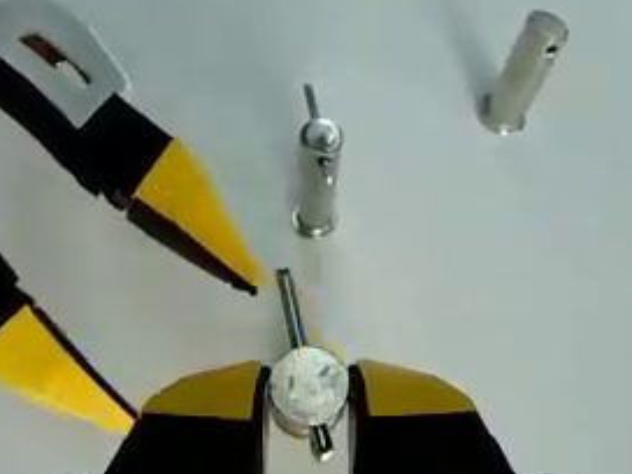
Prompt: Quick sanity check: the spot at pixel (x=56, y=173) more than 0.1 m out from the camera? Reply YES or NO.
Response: YES

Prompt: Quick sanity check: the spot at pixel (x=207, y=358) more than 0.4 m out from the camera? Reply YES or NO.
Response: NO

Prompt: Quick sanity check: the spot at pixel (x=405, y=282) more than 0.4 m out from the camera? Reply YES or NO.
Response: NO

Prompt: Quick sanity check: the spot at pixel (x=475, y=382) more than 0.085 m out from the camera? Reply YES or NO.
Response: YES

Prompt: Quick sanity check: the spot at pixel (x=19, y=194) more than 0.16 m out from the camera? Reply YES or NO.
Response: YES

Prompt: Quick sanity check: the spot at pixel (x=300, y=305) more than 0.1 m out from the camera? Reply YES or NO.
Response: YES

